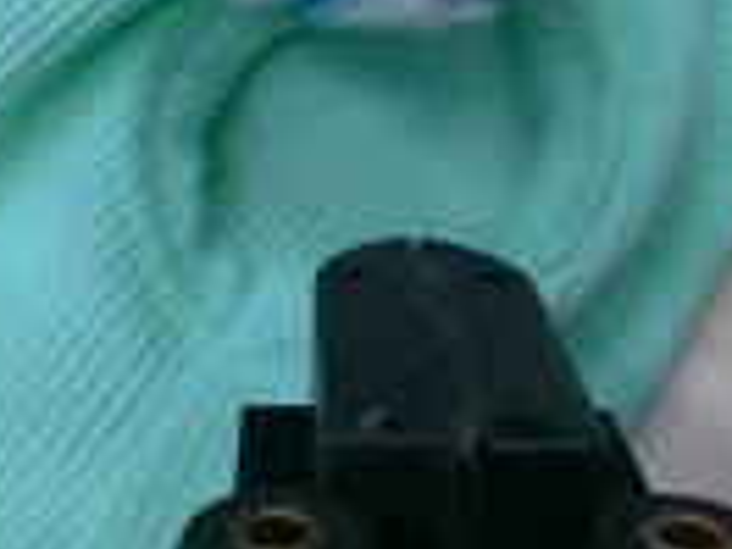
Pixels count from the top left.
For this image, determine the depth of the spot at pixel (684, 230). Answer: Approx. 145 mm.
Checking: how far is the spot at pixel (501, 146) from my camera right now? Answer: Approx. 147 mm.
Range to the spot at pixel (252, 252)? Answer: Approx. 142 mm.
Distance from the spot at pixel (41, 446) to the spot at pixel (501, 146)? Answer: Approx. 65 mm.
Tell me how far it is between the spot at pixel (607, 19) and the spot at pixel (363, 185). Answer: Approx. 34 mm.
